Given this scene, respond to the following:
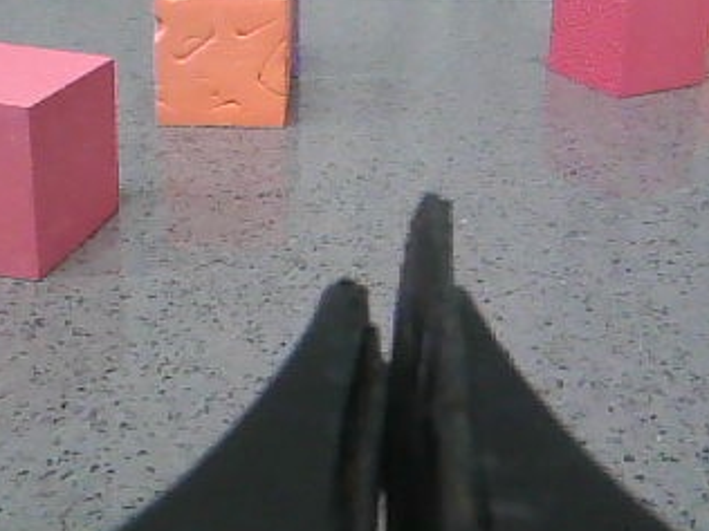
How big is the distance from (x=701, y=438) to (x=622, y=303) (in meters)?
0.072

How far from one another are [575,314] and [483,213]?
81 mm

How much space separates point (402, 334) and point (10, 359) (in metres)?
0.238

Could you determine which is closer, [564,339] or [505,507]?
[505,507]

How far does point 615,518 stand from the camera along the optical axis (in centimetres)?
7.6

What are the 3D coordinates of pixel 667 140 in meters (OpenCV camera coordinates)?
(0.146, -0.058, 0.505)

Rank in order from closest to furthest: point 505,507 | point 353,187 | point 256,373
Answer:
point 505,507, point 256,373, point 353,187

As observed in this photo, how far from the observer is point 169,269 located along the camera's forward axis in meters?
0.382

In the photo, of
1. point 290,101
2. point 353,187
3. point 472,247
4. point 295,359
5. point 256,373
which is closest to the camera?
point 295,359

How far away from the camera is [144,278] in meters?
0.377

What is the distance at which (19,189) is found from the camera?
360mm

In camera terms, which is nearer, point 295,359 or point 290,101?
point 295,359

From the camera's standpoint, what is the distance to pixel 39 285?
1.219 feet

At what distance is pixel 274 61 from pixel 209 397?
226 mm

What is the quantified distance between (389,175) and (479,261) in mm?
85

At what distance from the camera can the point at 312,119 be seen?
1.721 feet

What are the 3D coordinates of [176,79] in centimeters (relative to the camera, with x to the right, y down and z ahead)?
(-8.2, -8.5, 50.3)

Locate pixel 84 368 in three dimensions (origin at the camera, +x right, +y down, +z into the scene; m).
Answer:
(-0.077, 0.029, 0.328)

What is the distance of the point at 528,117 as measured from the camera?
1.748 feet

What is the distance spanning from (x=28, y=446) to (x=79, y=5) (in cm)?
49.5

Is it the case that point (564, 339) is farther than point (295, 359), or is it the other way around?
point (564, 339)

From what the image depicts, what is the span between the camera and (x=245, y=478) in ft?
0.268

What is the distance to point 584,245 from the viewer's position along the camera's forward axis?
40.3 cm
